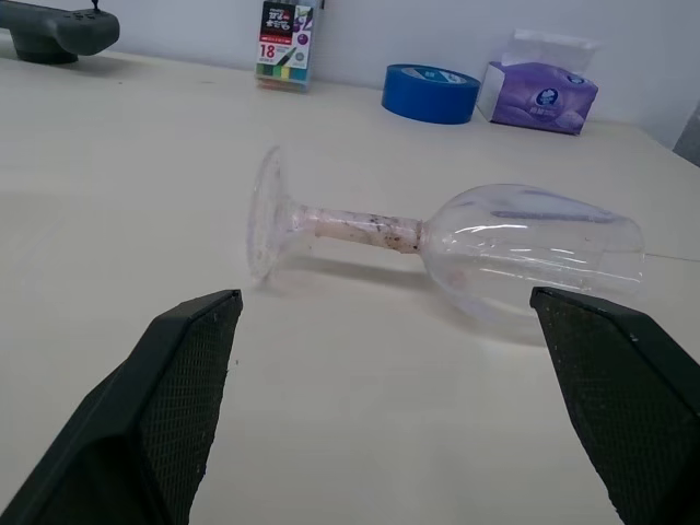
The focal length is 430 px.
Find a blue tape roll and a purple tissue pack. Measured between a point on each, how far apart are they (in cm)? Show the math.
Blue tape roll: pixel (423, 93), depth: about 50.5 cm
Purple tissue pack: pixel (536, 95), depth: about 52.5 cm
Gap in the image plane: about 14.2 cm
Depth gap = 52.5 - 50.5 = 2.0 cm
Straight-line distance = sqrt(gap in the image plane^2 + depth gap^2) = sqrt(14.2^2 + 2.0^2) = 14.3 cm
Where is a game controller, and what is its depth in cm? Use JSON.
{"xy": [49, 35], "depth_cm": 47.6}
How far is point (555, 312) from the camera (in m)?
0.095
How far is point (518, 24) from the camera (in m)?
0.578
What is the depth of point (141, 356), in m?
0.068
